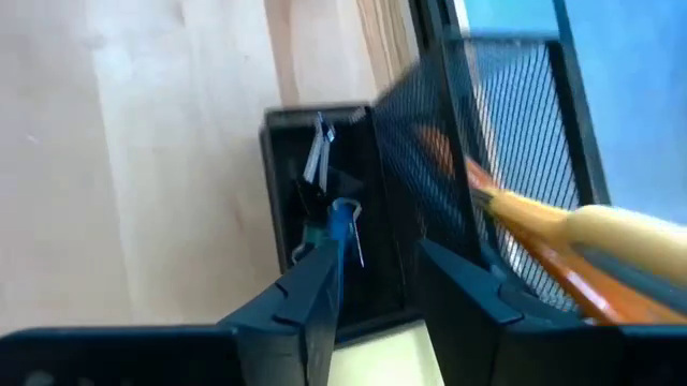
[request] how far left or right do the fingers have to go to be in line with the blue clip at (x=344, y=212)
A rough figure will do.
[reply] 14 millimeters left.
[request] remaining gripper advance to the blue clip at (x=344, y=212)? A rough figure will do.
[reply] 65 millimeters.
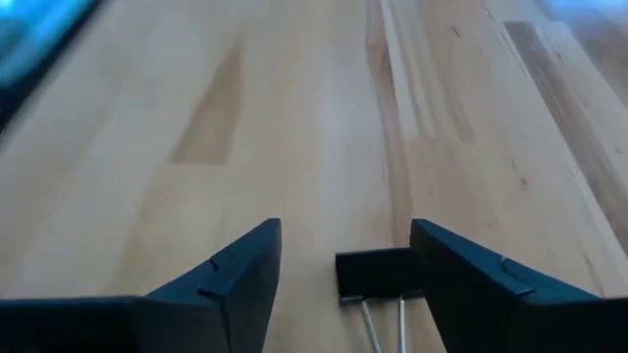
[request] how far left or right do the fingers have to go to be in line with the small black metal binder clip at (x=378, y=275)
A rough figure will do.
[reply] 12 millimeters right.
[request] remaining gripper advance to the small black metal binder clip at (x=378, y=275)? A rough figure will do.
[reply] 7 millimeters.
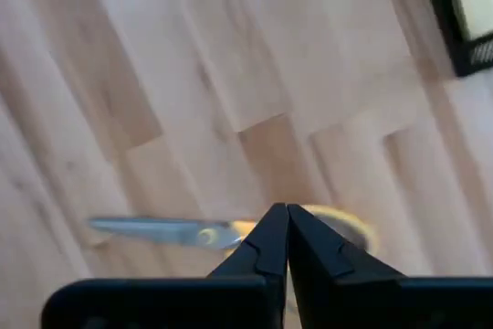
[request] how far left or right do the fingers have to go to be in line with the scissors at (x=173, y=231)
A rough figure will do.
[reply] 71 millimeters left.
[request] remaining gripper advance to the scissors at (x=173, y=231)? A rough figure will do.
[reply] 77 millimeters.
